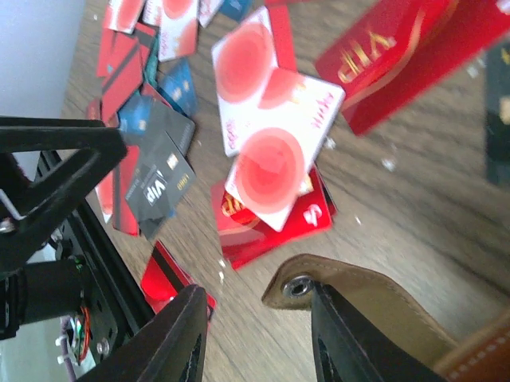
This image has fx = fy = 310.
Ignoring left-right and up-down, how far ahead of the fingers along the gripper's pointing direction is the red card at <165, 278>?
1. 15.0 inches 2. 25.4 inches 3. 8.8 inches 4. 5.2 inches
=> 4.
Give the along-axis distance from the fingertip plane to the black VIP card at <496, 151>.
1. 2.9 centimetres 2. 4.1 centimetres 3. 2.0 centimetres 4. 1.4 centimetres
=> 2.
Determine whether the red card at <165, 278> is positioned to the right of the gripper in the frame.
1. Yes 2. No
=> 2.
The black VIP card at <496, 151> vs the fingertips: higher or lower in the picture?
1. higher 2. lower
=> 1.
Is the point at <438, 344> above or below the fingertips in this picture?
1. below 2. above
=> 1.
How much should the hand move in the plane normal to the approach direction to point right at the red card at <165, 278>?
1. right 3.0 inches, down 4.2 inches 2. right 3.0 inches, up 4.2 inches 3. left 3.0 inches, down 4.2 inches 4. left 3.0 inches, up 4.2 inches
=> 3.
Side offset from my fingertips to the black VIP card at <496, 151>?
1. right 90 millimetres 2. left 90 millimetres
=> 1.
